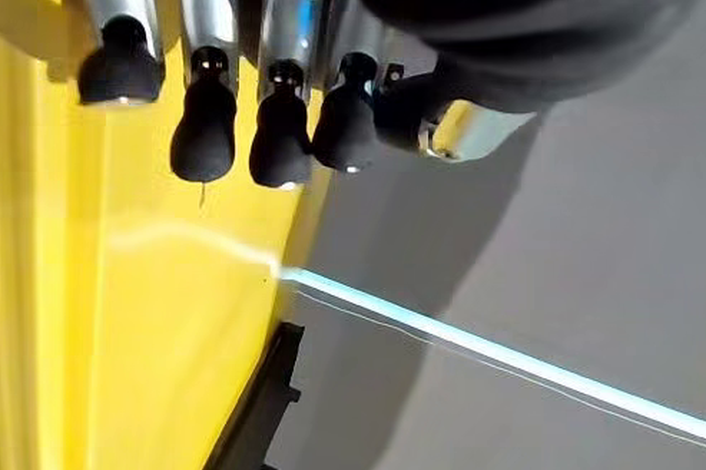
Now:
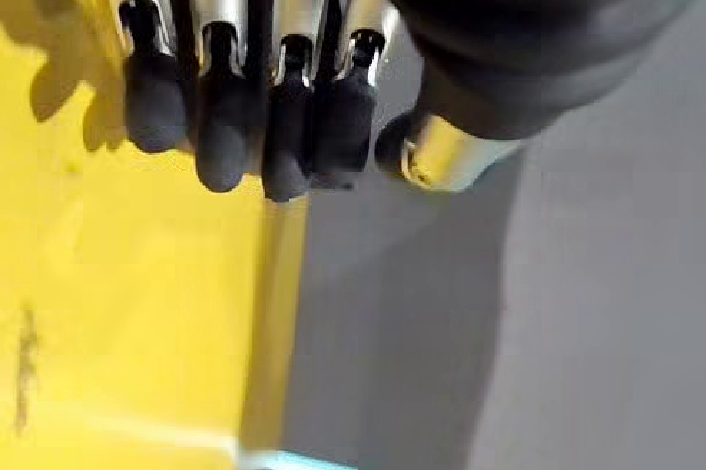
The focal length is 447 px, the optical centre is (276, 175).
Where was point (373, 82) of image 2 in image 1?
moved
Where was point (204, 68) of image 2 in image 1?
moved
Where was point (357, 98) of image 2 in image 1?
moved
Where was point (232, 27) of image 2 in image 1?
moved
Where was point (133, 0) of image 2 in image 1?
on the gripper
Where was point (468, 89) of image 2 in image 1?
on the gripper
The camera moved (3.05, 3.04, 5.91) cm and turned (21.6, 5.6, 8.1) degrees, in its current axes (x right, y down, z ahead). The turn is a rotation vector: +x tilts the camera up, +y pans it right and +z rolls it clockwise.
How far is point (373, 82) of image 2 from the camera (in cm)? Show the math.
In image 1: it moved, so can't triangulate
Depth: about 11.4 cm
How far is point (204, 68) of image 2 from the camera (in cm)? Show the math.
In image 1: it moved, so can't triangulate
Depth: about 11.3 cm
